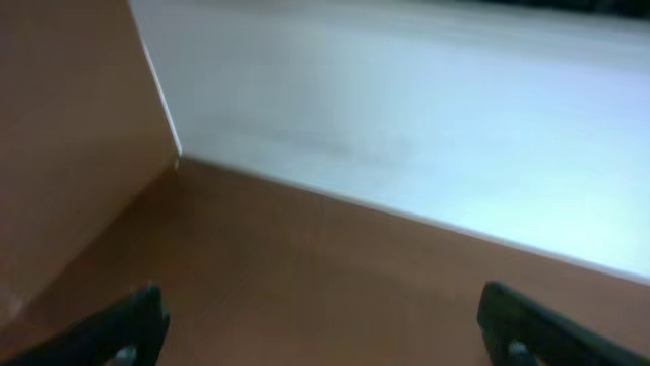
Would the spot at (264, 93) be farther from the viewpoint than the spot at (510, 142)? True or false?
True.
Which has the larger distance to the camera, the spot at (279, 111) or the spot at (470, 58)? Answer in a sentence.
In this photo, of the spot at (279, 111) and the spot at (470, 58), the more distant one is the spot at (279, 111).
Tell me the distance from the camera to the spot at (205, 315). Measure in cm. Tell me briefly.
The spot at (205, 315) sits 52.4cm from the camera.
